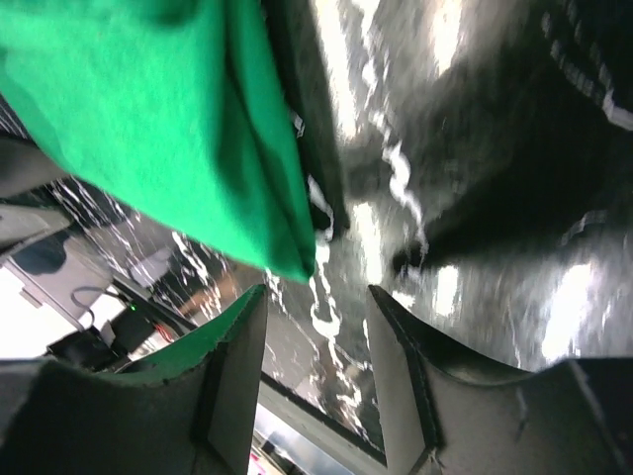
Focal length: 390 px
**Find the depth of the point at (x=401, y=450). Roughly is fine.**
Roughly 0.09 metres

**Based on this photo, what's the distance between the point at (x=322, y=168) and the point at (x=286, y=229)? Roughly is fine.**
Roughly 0.03 metres

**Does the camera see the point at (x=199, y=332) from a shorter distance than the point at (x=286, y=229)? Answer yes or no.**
Yes

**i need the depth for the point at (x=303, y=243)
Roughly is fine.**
Roughly 0.15 metres

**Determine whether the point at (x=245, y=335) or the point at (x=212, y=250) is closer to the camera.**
The point at (x=245, y=335)

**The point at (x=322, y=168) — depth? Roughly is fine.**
Roughly 0.13 metres

